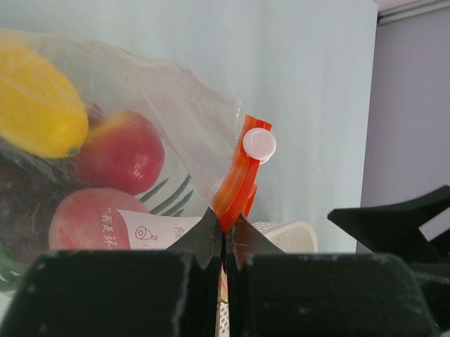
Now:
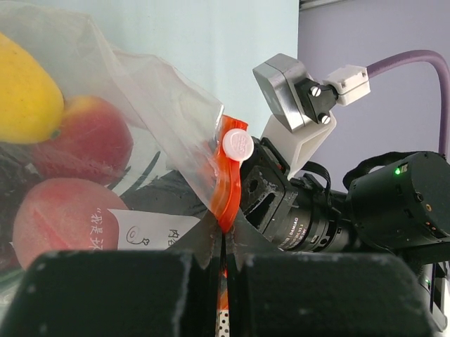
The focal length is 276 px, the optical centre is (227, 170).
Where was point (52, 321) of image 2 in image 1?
on the gripper
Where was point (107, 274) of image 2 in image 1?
on the gripper
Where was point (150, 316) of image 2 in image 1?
on the gripper
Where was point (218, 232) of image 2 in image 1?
on the gripper
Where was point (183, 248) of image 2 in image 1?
on the gripper
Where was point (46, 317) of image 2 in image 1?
on the gripper
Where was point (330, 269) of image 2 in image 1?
on the gripper
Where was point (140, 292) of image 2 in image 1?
on the gripper
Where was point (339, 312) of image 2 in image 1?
on the gripper
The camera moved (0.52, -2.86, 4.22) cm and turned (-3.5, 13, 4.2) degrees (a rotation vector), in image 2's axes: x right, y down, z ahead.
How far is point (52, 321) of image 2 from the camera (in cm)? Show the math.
Same point in image 1: it moves with the camera, so can't triangulate
Depth: about 3.0 cm
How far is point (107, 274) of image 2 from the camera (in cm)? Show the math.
Same point in image 1: it moves with the camera, so can't triangulate
Depth: about 3.3 cm
